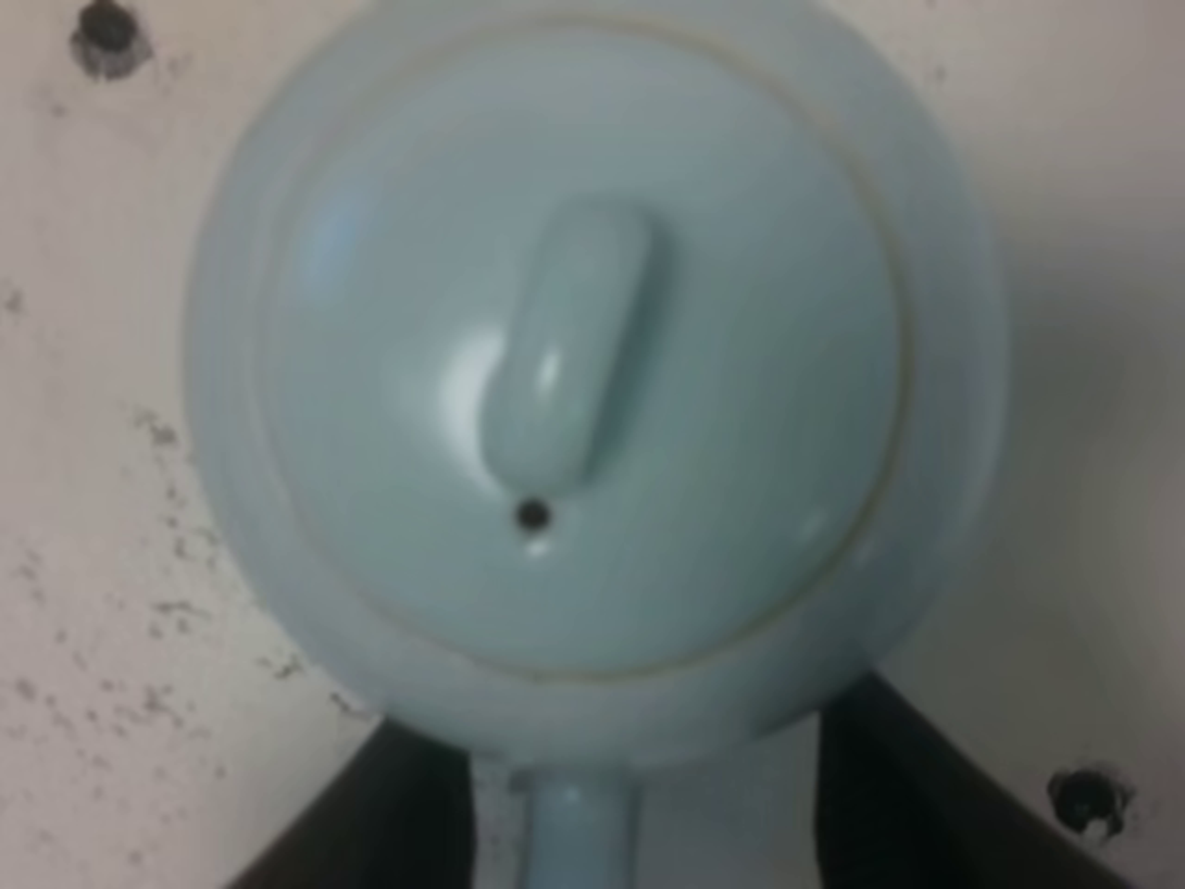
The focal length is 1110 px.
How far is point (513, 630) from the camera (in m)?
0.08
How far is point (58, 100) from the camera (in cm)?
15.4
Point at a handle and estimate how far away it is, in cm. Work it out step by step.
Position in the image: (548, 389)
Edges: (518, 489), (612, 200)
Apparent size = sqrt((612 - 518)**2 + (489 - 200)**2) = 304 px
Real size ~ 2.0 cm
Distance = focal length * real size / apparent size = 1110 * 2.0 / 304 = 7.3 cm
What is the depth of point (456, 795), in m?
0.12
